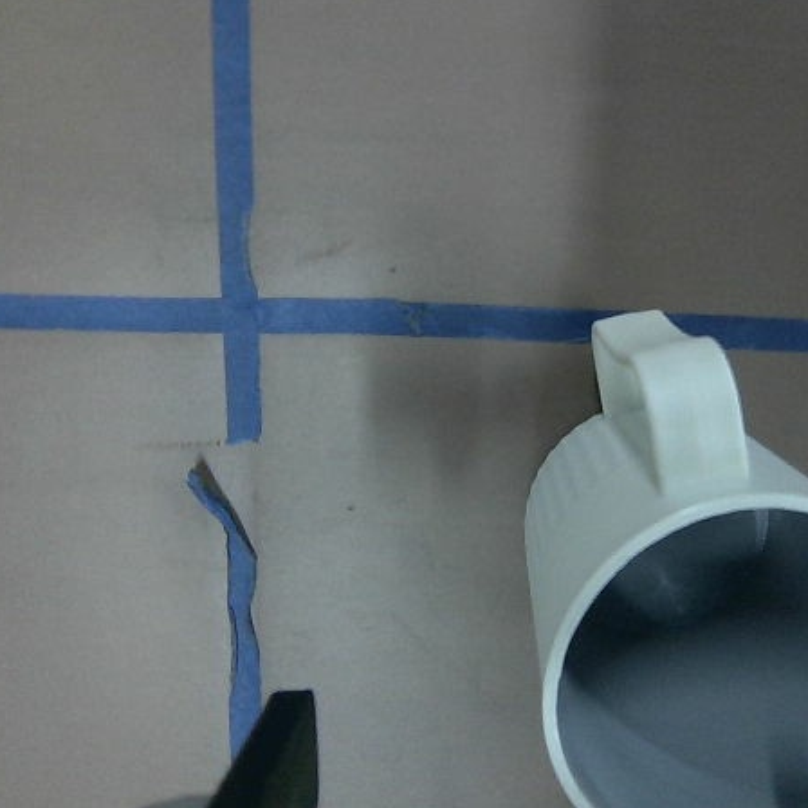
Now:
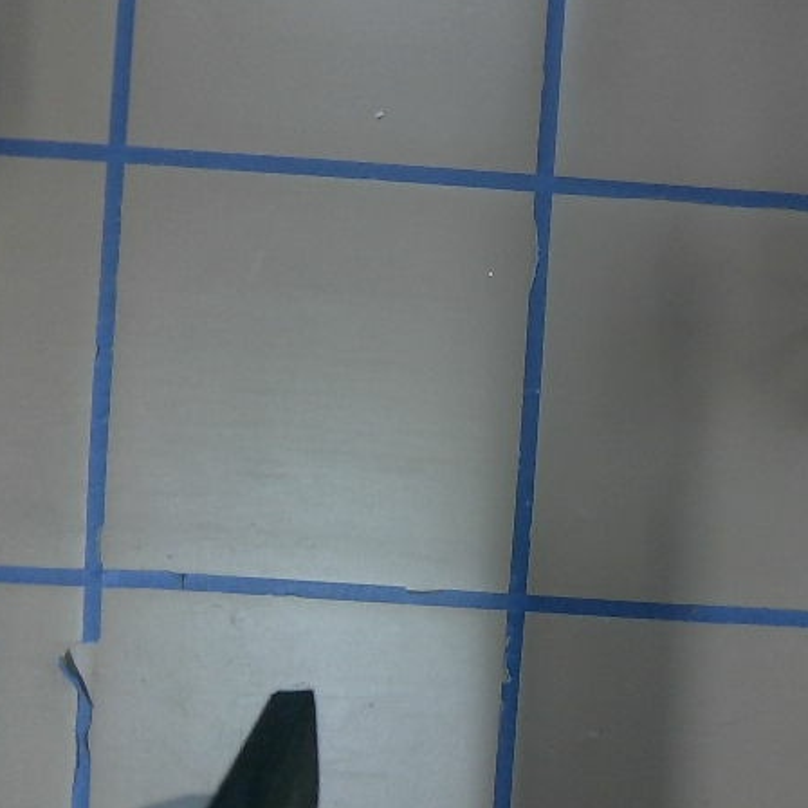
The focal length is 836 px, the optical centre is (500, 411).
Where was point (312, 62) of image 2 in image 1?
out of view
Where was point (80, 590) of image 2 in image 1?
[217, 341]
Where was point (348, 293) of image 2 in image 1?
out of view
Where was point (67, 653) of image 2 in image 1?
[201, 464]
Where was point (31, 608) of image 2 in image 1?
[123, 380]
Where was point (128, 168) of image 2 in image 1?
out of view
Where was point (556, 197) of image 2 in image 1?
out of view
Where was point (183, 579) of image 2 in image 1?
[418, 316]
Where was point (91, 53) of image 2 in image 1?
out of view
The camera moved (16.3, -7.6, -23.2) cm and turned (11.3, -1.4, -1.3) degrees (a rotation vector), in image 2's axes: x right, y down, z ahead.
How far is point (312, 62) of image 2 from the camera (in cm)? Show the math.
Same point in image 1: out of view, so can't triangulate
Depth ≈ 46.8 cm
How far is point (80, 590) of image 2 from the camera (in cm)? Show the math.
Same point in image 1: (217, 341)
Lens distortion: small
Corrected for the turn = (217, 341) rotated by (-11.3, 1.4, 1.3) degrees = (239, 500)
Shift in x = 239 - 80 = 159 px
Pixels from centre = 239 - 500 = -261 px
Depth = (focal length * move right - pixels from centre * move ahead) / shift = (836 * 16.3 - (-261) * (-23.2)) / 159 = (13626.8 - 6055.2) / 159 = 7571.6 / 159 = 47.6 cm
